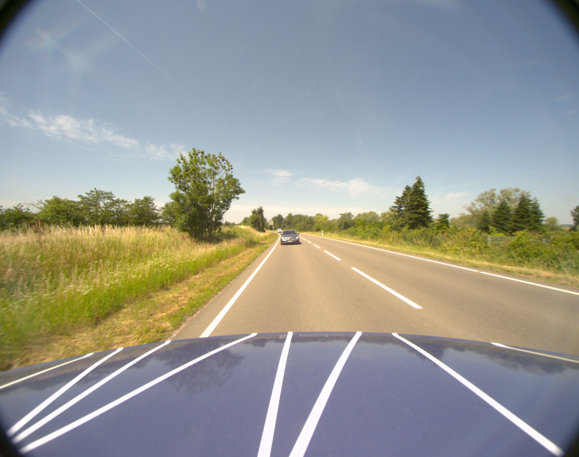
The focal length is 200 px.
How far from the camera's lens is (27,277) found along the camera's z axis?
15.3ft

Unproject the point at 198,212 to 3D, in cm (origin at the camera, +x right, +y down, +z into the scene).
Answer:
(-732, -146, 1610)

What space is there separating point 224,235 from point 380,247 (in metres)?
15.7

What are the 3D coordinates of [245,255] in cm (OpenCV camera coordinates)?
(-293, 163, 1319)

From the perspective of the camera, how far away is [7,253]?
16.2 feet

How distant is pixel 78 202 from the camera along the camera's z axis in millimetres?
29121

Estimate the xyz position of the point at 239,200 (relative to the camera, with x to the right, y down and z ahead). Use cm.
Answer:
(-539, -321, 2139)

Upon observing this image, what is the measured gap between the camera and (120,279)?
5.59 m

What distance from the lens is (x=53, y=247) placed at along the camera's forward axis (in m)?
6.11

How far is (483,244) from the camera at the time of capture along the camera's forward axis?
11905mm

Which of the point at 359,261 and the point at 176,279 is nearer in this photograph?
the point at 176,279

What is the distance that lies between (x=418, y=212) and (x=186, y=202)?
4071 cm

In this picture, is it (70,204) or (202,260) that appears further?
(70,204)

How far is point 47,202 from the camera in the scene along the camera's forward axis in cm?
2716

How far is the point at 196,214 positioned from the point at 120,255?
338 inches

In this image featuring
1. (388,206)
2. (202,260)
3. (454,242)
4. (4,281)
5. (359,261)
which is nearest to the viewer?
(4,281)

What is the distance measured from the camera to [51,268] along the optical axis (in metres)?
5.29

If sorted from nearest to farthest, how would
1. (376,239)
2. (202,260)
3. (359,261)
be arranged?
(202,260) < (359,261) < (376,239)

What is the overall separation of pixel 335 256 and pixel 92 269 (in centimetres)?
1018

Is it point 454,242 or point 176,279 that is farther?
point 454,242

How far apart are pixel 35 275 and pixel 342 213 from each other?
6642 centimetres

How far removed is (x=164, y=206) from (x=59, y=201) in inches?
481

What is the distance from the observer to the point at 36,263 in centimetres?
480
